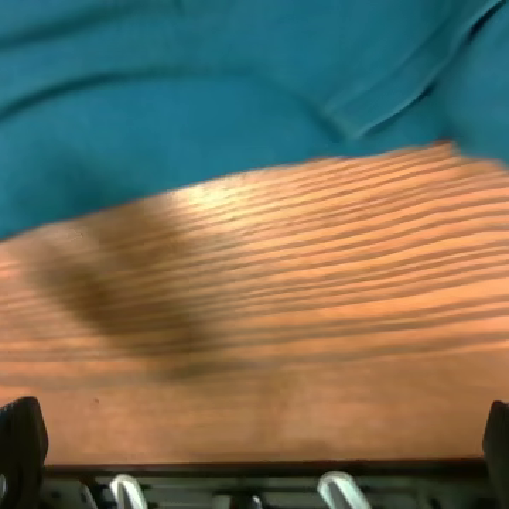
Determine the axial distance between the fingertips and the cloth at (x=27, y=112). (Unit: millimetres) A rough figure will do. Leave out the unit.
Answer: 286
Compute the x-y correction (tool frame, no approach) needed to point the gripper at the cloth. (Unit: millimetres) A rough figure will do. Leave out the unit. Count right and down as positive.
Answer: -191, -25
